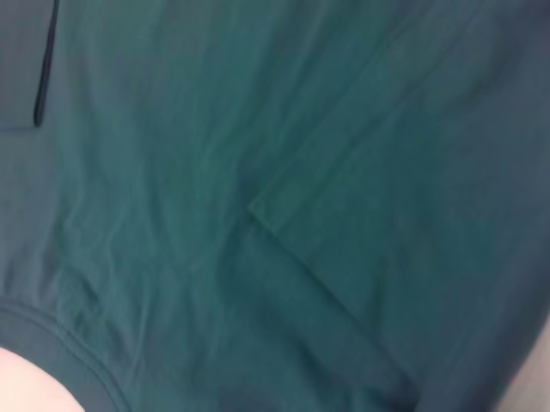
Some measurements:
Which is farther out, the point at (x=204, y=83) or the point at (x=9, y=107)? Reply in plain English. It would be the point at (x=9, y=107).
Which is farther out, the point at (x=485, y=45) or the point at (x=73, y=194)? Reply in plain English. It would be the point at (x=73, y=194).
Which is farther out, the point at (x=329, y=291) or the point at (x=149, y=27)? Reply in plain English. It would be the point at (x=149, y=27).
does the point at (x=431, y=376) sit further than 0.46 metres away from the lens
(yes/no) No.
Find the real distance, not the image one, between the point at (x=329, y=291) and the point at (x=485, y=45). [metres] Reply in plain English. Somewhere around 0.115 metres.
